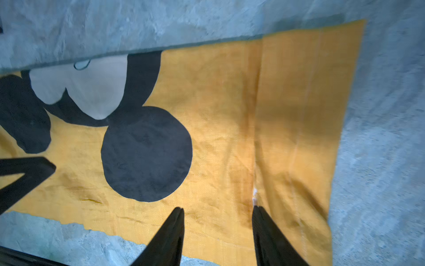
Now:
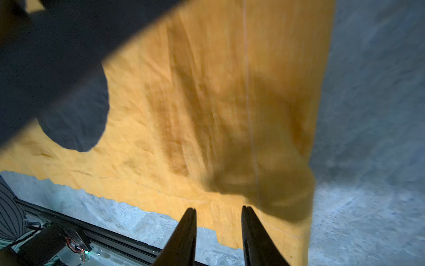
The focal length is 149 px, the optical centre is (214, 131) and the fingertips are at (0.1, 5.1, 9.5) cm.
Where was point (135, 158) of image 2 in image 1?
[199, 210]
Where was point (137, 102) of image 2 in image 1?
[213, 172]
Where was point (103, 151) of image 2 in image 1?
[170, 203]
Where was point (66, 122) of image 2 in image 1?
[133, 176]
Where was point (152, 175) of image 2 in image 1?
[215, 225]
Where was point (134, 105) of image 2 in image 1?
[210, 173]
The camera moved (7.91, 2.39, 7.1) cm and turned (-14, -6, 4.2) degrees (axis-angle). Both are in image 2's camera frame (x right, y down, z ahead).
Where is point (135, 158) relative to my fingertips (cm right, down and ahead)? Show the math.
Same point in image 1: (199, 210)
Lens distortion: small
With the camera's turn undone = (199, 210) rotated by (14, 6, -4.2) degrees = (219, 168)
Disparity in x = 219 - 135 = 84 px
Pixels from centre = 219 - 214 = 5 px
Depth = (focal length * move right - pixels from centre * move ahead) / disparity = (149 * 7.91 - 5 * 7.1) / 84 = (1178.59 - 35.5) / 84 = 1143.09 / 84 = 13.6 cm
Right of the camera: about -7.2 cm
Down from the camera: about 2.3 cm
From the fingertips = (right, down, depth) - fingertips = (-7.2, 2.3, 13.6) - (0.1, 5.1, 9.5) = (-7.3, -2.8, 4.1) cm
Would the fingertips close on that exact spot? no
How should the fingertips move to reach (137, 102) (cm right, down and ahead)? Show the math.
Same point in image 1: (213, 172)
Lens distortion: small
With the camera's turn undone = (213, 172) rotated by (14, 6, -4.2) degrees = (230, 134)
Disparity in x = 230 - 137 = 93 px
Pixels from centre = 230 - 214 = 16 px
Depth = (focal length * move right - pixels from centre * move ahead) / disparity = (149 * 7.91 - 16 * 7.1) / 93 = (1178.59 - 113.6) / 93 = 1064.99 / 93 = 11.5 cm
Right of the camera = (x - centre x) * depth / focal length = (137 - 214) * 11.5 / 149 = -5.9 cm
Down from the camera = (y - centre y) * depth / focal length = (102 - 131) * 11.5 / 149 = -2.2 cm
From the fingertips = (right, down, depth) - fingertips = (-5.9, -2.2, 11.5) - (0.1, 5.1, 9.5) = (-6.0, -7.3, 2.0) cm
Would the fingertips close on that exact spot? no
